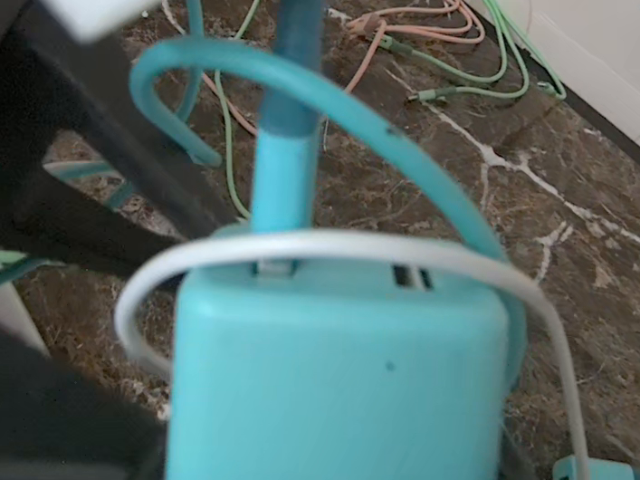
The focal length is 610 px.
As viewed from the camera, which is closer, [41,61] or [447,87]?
[41,61]

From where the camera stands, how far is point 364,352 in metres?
0.07

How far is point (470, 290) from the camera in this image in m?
0.08

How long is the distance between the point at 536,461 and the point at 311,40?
0.34m

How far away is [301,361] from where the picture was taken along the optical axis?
0.239 ft

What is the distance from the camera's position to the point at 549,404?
0.37 meters

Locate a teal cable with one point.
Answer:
(310, 94)

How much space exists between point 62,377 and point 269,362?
37 millimetres

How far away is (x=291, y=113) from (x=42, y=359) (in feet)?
0.17

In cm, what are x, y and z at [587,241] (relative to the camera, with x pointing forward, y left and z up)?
(42.5, -18.4, 0.2)

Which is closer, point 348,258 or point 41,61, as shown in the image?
point 348,258

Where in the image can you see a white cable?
[399,250]

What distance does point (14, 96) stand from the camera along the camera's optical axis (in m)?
0.12

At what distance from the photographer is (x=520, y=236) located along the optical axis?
1.364 feet

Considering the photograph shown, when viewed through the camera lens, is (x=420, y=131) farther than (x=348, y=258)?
Yes

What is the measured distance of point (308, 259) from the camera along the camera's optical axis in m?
0.08

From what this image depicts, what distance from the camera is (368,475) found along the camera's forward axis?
77 mm

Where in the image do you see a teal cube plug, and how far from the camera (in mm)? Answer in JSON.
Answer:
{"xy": [339, 415], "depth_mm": 75}

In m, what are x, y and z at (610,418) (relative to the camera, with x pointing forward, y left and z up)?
(0.376, -0.169, -0.092)

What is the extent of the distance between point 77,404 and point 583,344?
0.36 metres
